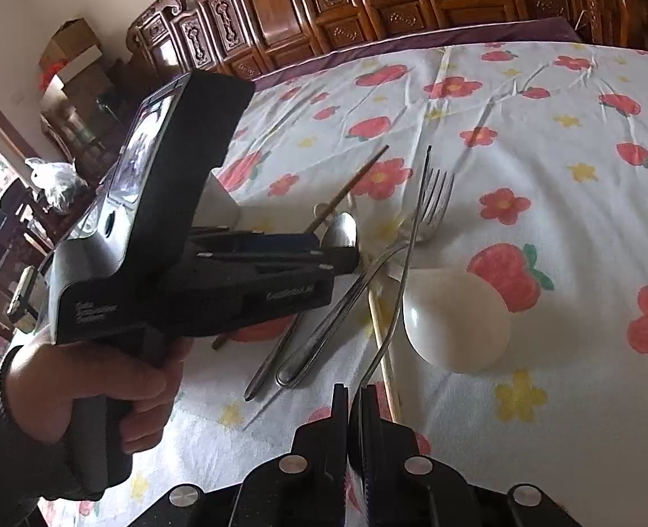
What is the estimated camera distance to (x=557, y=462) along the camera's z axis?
0.110m

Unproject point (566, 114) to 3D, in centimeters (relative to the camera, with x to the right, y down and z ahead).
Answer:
(22.2, -15.1, 25.0)

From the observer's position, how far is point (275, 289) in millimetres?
138

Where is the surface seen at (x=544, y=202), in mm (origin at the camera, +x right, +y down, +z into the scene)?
(148, -47, 202)

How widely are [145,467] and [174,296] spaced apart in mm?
188

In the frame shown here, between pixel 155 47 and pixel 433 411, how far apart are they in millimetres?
2004

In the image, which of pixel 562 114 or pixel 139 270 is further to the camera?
pixel 562 114

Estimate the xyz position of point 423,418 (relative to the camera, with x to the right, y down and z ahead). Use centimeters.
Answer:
(4.8, 7.5, 15.4)

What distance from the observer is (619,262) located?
151mm

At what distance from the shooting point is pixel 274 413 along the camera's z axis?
192mm

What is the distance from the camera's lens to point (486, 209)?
0.720ft

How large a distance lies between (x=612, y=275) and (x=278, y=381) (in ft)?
0.698

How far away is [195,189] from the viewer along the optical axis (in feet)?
0.389

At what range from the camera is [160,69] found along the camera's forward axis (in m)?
1.517

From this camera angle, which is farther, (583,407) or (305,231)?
(305,231)

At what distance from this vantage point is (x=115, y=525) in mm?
183

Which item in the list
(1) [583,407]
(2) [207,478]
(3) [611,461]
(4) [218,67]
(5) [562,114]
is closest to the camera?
(3) [611,461]

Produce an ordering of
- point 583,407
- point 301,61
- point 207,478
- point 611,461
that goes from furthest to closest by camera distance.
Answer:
point 301,61 → point 207,478 → point 583,407 → point 611,461

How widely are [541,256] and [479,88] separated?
251 millimetres

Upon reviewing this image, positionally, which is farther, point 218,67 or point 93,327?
point 218,67

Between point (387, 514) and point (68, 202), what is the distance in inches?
82.76

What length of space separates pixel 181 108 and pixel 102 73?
2.219 meters

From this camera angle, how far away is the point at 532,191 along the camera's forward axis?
0.212m
